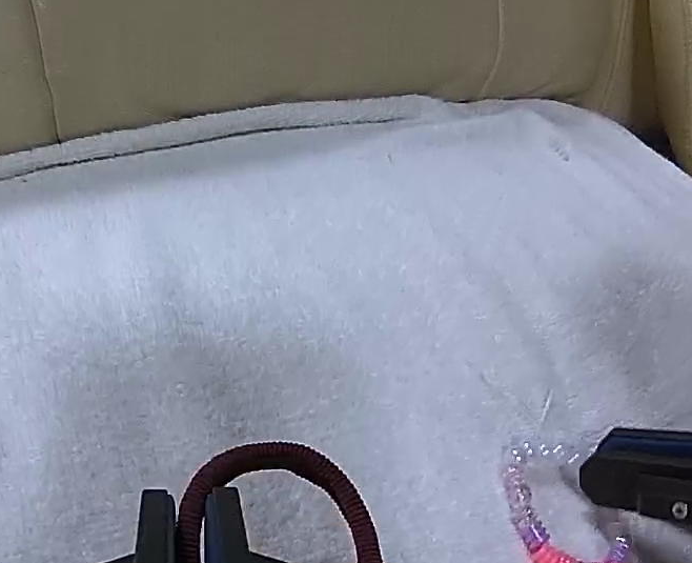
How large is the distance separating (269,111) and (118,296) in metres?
0.143

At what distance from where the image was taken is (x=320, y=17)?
31.1cm

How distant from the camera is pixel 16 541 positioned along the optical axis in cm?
13.5

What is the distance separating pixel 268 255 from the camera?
23.6cm

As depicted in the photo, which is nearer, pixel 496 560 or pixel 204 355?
pixel 496 560

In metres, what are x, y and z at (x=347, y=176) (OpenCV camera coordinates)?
(0.002, -0.047, 0.290)

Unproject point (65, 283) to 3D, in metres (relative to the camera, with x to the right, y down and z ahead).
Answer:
(-0.095, 0.000, 0.205)

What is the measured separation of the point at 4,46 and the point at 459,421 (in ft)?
0.749

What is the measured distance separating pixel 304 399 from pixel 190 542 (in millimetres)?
81

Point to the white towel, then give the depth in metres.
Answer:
(75, 304), 0.198 metres

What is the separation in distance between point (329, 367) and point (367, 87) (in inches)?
7.61

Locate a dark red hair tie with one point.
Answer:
(346, 500)

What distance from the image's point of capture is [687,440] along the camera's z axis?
6.99 inches

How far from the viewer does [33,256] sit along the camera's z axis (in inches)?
8.37

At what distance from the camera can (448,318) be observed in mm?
234

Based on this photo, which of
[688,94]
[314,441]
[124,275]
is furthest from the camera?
[688,94]

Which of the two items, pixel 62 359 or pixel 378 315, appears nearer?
pixel 62 359

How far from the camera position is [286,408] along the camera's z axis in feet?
0.610

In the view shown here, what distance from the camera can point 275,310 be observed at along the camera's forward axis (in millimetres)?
216
